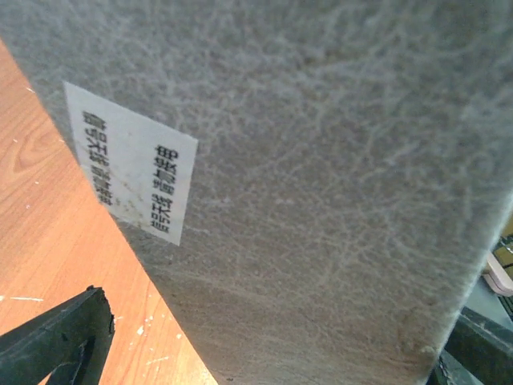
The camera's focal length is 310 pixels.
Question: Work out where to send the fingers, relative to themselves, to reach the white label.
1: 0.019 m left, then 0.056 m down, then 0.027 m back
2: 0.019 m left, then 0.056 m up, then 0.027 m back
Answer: 2

